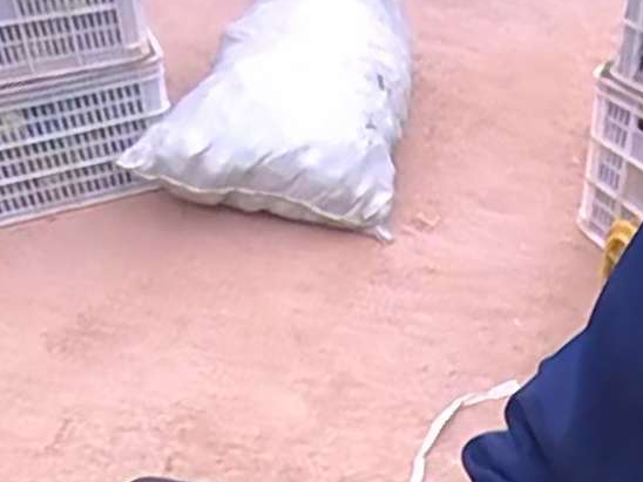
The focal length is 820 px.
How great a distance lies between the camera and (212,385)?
3.939 ft

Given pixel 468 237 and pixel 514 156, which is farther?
pixel 514 156

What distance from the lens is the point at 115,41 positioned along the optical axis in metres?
1.49

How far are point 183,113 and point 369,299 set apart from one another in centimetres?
50.6

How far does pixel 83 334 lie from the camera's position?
1.30 metres

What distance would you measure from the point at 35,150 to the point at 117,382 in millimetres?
575

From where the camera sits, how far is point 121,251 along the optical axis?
1488 mm

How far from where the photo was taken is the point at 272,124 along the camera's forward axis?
4.848 feet

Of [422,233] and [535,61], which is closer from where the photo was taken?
[422,233]

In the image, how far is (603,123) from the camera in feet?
4.41

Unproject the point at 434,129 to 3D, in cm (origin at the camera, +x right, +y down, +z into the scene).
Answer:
(25.2, -24.8, 183.8)

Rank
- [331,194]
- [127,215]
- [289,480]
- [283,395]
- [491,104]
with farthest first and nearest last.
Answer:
[491,104] → [127,215] → [331,194] → [283,395] → [289,480]

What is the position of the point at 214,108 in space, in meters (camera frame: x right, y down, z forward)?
(-0.194, -0.240, 1.487)

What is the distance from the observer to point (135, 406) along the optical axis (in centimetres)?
116.4

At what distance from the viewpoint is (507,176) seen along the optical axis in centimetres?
167.2

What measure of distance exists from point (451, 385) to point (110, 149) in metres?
0.83

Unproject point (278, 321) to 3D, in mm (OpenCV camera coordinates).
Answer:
(-68, 129, 1311)

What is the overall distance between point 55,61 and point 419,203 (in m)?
0.72

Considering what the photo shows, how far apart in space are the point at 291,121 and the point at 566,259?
1.757 ft

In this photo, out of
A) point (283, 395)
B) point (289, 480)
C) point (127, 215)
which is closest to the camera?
point (289, 480)

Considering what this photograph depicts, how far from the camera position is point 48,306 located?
135.9cm

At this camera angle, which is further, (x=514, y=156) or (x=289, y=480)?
(x=514, y=156)

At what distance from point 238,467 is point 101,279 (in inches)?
19.94
